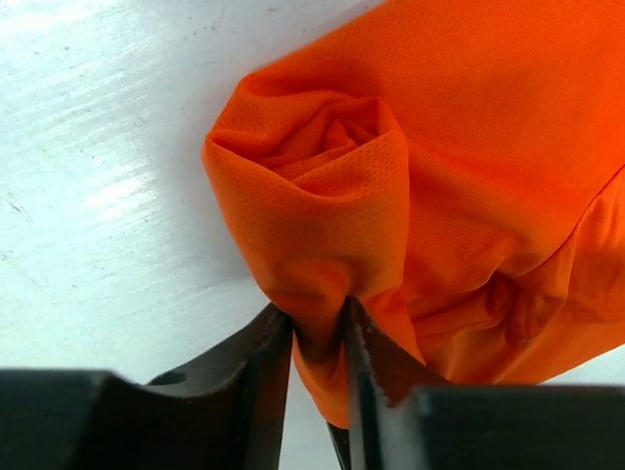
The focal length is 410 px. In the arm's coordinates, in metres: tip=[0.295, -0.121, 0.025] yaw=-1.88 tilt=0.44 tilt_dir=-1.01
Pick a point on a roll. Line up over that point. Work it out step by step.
Roll: pixel (316, 179)
Where the gripper would land: (318, 304)
Gap right in the picture ≈ -0.001 m
Gap up in the picture ≈ 0.048 m
Picture right, in the arm's axes = (cos(yaw), sin(yaw)) = (cos(-1.88), sin(-1.88)) = (-0.304, -0.953)
Picture up, in the arm's axes = (-sin(yaw), cos(yaw)) = (0.953, -0.304)
Move = gap right × picture right + gap up × picture up = -0.001 × (-0.304, -0.953) + 0.048 × (0.953, -0.304) = (0.046, -0.014) m
New position = tip + move = (0.295, -0.121) + (0.046, -0.014) = (0.341, -0.135) m
Distance to move = √(0.046² + (-0.014)²) = 0.048 m
Lined up before the move (within 0.02 m)? 0.048 ≥ 0.02, so no
